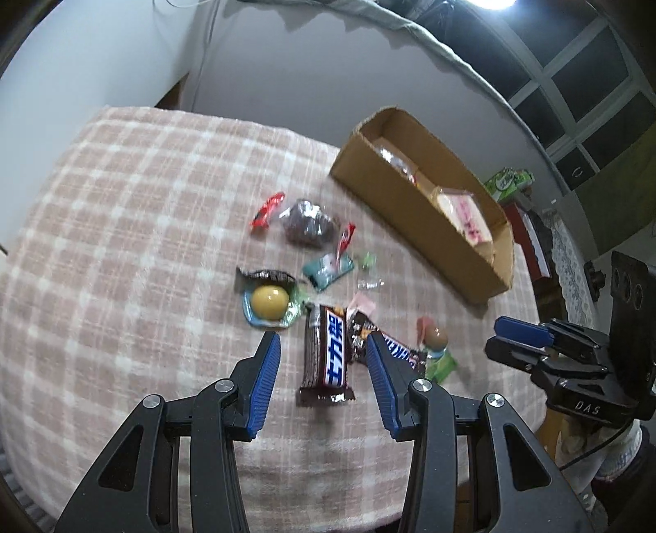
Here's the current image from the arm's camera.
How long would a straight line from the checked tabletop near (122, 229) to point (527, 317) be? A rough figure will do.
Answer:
Measured point to point, the checked tabletop near (122, 229) and point (527, 317) are 0.61 metres apart.
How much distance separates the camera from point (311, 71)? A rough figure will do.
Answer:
The estimated depth of point (311, 71) from the camera is 0.50 metres.
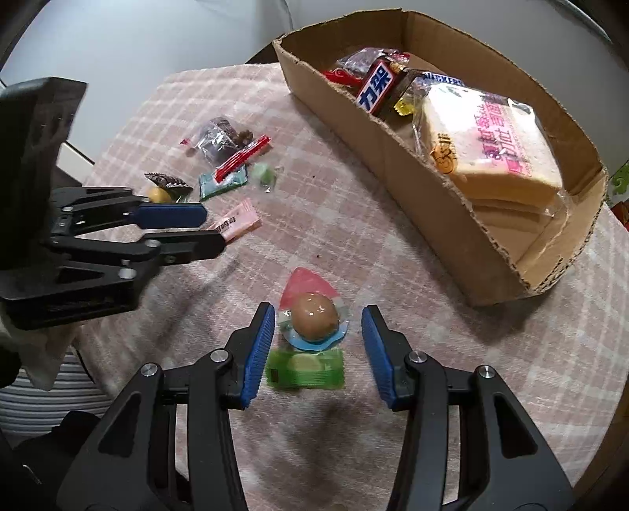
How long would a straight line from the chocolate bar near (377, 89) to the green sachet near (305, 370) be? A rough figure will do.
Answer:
Measured point to point, the chocolate bar near (377, 89) and the green sachet near (305, 370) are 0.18 metres apart.
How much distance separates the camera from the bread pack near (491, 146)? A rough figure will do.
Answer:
The estimated depth of the bread pack near (491, 146) from the camera is 0.11 metres.
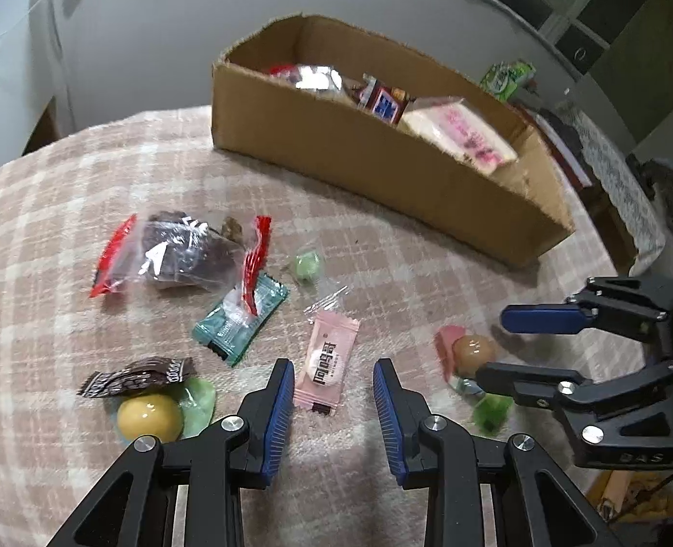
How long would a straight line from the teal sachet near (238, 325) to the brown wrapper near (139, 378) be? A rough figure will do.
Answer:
Measured point to point, the teal sachet near (238, 325) and the brown wrapper near (139, 378) are 0.05 metres apart.
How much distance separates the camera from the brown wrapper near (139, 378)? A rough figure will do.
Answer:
The estimated depth of the brown wrapper near (139, 378) from the camera is 0.09 metres.
